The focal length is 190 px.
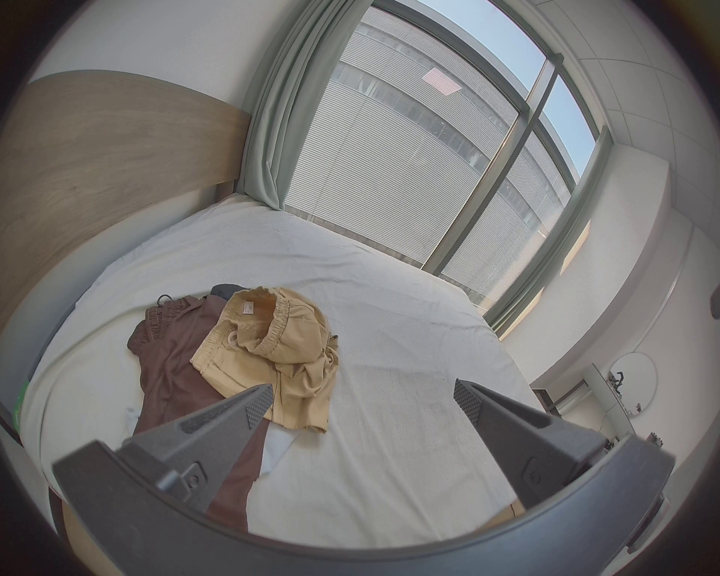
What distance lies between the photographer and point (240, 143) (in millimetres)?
803

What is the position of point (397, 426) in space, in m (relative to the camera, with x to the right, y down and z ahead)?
(0.090, 0.330, 0.400)

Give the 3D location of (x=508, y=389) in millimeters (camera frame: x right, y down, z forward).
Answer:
(721, 488, 730)

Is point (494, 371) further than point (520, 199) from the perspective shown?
No

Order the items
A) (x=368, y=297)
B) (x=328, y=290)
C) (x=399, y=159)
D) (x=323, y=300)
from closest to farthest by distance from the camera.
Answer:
(x=323, y=300)
(x=328, y=290)
(x=368, y=297)
(x=399, y=159)

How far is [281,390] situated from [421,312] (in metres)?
0.747

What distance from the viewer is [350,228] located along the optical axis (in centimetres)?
140.6

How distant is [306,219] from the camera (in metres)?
1.311

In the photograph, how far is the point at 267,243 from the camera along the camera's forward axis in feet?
2.428

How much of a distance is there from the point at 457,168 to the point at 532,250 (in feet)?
4.170

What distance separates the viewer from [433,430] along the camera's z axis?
425 millimetres

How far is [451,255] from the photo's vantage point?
1.513m

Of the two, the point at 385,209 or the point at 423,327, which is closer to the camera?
the point at 423,327

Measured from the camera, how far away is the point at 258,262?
24.42 inches

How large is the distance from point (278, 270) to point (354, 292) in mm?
308

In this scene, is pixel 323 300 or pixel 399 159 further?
pixel 399 159

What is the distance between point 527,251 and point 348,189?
75.13 inches

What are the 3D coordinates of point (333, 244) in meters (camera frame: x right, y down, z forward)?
(-0.147, -0.251, 1.084)

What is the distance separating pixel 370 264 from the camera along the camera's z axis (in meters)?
1.104

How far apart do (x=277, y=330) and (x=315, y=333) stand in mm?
77

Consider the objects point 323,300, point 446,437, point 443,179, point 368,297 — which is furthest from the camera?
point 443,179

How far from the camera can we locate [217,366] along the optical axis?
10.55 inches

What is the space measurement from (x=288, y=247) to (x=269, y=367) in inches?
23.02
